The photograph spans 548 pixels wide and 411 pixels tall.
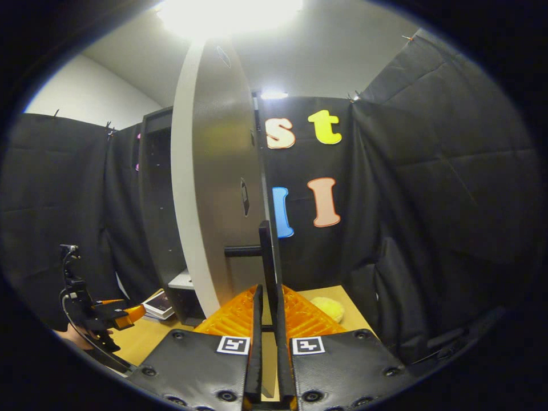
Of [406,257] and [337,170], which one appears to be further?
[337,170]

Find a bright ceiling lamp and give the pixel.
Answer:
(229, 14)

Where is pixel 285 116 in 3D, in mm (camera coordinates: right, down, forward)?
(74, -643, 1022)

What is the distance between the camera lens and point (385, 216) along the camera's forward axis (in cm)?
94.9

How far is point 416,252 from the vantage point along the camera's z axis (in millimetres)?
646

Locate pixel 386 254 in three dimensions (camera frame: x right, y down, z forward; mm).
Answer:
(679, 326, 900)

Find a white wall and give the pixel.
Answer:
(80, 93)

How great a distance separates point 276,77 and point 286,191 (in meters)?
0.955

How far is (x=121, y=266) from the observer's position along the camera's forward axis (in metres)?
0.690

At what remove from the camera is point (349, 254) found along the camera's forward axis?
3.548 feet

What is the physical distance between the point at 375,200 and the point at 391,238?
293 millimetres

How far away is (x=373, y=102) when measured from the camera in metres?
0.793

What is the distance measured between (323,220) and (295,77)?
1.154m

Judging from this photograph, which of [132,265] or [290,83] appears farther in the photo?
[290,83]

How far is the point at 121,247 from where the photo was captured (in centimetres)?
69.4

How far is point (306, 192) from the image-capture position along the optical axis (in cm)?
104.4

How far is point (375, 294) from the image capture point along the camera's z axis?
2.937 ft

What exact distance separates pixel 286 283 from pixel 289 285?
26 mm
